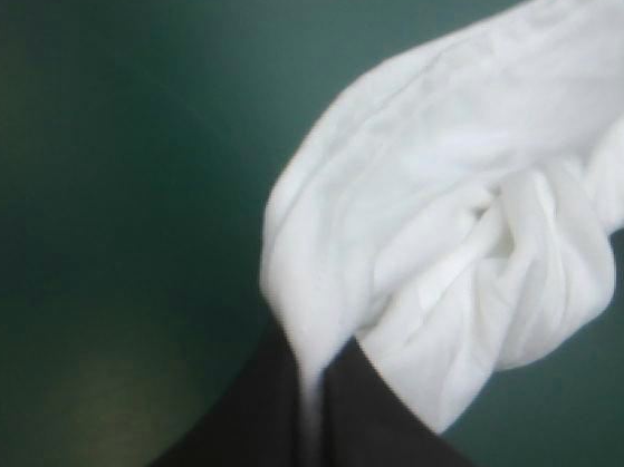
In camera coordinates, the surface at <59, 269> has a depth of 30 centimeters.
Measured from the camera, the closer of the surface at <382, 450> and the surface at <450, 38> is the surface at <382, 450>.
The distance from the camera to the surface at <320, 90> is 29 centimeters.
The distance between the lens and the surface at <163, 210> is 29 centimeters.
